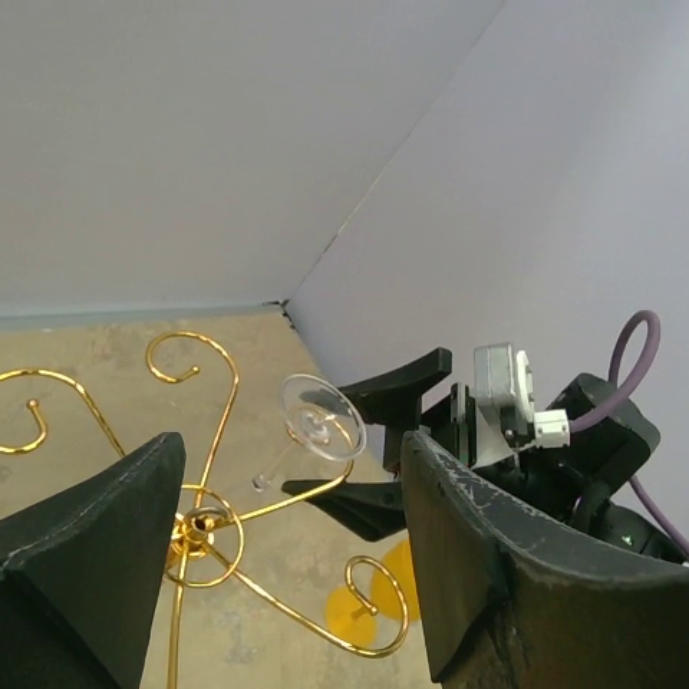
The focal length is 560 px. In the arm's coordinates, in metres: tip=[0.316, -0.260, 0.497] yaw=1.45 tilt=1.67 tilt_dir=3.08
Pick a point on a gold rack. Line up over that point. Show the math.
Gold rack: pixel (193, 530)
Spot straight below the gripper: below the picture
Offset right in the picture ≈ 0.023 m
Offset up in the picture ≈ 0.060 m
Picture right, in the arm's axes = (cos(yaw), sin(yaw)) = (cos(1.45), sin(1.45)) = (0.121, 0.993)
Picture up, in the arm's axes = (-sin(yaw), cos(yaw)) = (-0.993, 0.121)
Move = offset right * picture right + offset up * picture up = 0.023 * (0.121, 0.993) + 0.060 * (-0.993, 0.121) = (-0.057, 0.030) m
Target = tip + move = (0.316, -0.260) + (-0.057, 0.030) = (0.259, -0.230) m
Distance to move = sqrt((-0.057)^2 + 0.030^2) = 0.064 m
Lined up before moving (within 0.02 m)? 0.064 >= 0.02, so no
